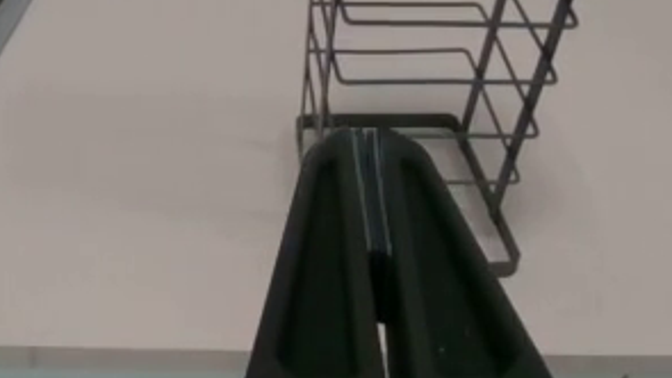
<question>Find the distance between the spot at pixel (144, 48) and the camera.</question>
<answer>576 millimeters</answer>
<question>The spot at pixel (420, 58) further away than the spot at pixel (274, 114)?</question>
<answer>yep</answer>
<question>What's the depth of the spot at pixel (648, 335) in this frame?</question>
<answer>397 millimeters</answer>
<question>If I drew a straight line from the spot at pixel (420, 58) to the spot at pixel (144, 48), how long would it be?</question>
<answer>218 millimeters</answer>
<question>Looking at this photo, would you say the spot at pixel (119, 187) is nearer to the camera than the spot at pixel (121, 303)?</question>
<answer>nope</answer>
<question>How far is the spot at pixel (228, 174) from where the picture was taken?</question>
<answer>469 millimeters</answer>
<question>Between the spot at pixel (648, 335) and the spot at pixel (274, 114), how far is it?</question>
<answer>276 millimeters</answer>
